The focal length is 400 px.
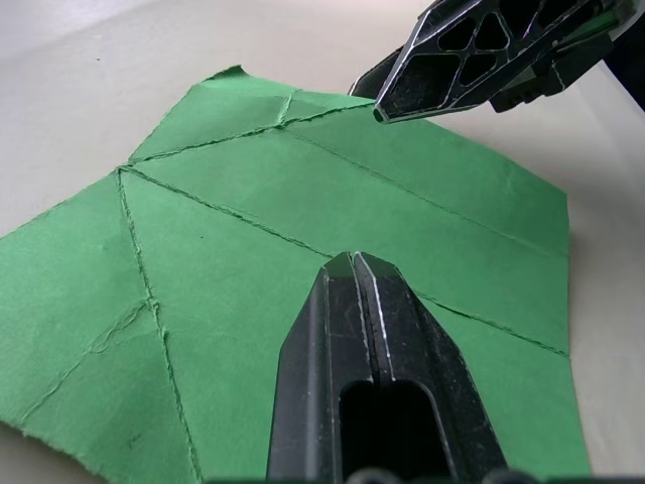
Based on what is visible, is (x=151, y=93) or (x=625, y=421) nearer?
(x=625, y=421)

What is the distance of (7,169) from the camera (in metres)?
0.105

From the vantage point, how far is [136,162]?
0.387 ft

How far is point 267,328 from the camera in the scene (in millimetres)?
96

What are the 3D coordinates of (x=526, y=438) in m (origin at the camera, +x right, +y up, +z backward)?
(0.051, -0.049, -0.098)

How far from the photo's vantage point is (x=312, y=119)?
0.482 feet

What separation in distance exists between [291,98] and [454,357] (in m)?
0.119

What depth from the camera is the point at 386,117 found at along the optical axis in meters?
0.125

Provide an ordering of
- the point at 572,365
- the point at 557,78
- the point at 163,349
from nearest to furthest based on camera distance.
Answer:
the point at 163,349, the point at 572,365, the point at 557,78

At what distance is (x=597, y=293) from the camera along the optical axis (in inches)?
5.28

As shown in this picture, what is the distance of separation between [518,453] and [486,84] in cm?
9.7

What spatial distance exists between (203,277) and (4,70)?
11.3 centimetres

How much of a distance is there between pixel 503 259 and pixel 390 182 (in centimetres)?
4.7

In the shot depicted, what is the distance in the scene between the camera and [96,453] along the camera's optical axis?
7.5 cm

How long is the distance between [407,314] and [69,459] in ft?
0.228

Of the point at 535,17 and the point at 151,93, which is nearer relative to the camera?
the point at 535,17

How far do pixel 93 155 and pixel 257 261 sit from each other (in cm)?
6.0

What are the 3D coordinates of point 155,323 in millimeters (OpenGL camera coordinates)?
(-38, -19, -90)

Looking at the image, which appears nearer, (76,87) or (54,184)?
(54,184)

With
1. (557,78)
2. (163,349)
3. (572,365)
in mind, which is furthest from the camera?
(557,78)

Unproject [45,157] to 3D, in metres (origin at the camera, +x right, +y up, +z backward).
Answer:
(-0.079, 0.024, -0.112)

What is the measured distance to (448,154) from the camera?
0.161 m

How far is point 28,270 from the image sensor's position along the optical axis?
93 mm
